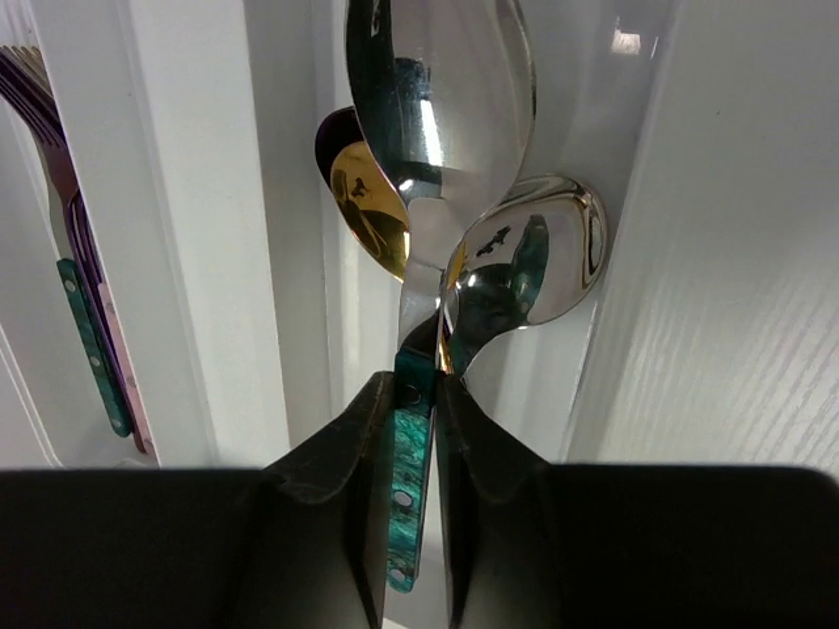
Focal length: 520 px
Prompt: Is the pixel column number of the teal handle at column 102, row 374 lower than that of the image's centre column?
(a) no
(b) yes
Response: (b)

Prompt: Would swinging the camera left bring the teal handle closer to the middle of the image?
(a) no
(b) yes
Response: (b)

